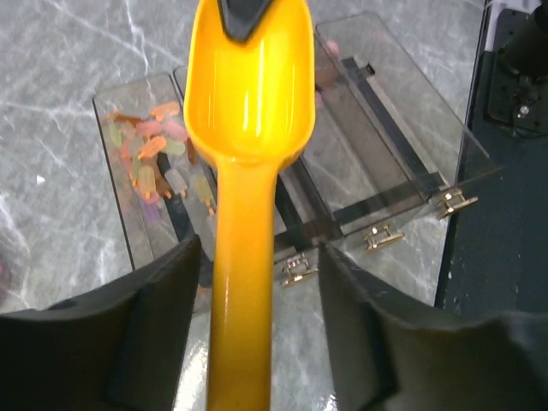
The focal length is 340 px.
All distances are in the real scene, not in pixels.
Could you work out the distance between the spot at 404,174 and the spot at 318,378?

22.2cm

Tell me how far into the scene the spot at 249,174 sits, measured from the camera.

13.5cm

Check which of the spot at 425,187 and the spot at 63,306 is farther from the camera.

The spot at 425,187

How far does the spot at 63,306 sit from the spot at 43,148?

36.6cm

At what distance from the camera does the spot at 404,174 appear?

36.0cm

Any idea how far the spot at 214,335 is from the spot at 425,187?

30.7cm

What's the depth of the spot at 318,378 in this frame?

28.2cm

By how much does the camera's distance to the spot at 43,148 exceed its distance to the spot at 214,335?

24.8cm

